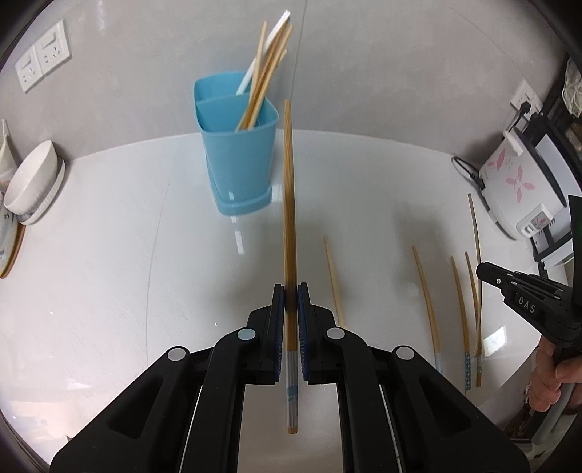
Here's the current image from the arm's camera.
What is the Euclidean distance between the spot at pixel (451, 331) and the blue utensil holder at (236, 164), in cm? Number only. 37.2
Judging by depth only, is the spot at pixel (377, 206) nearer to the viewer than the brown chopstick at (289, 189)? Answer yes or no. no
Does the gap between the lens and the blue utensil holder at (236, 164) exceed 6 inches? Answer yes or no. yes
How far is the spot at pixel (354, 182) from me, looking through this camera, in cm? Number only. 35.1
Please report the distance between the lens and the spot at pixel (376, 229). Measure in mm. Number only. 314
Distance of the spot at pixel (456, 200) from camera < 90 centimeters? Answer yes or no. yes
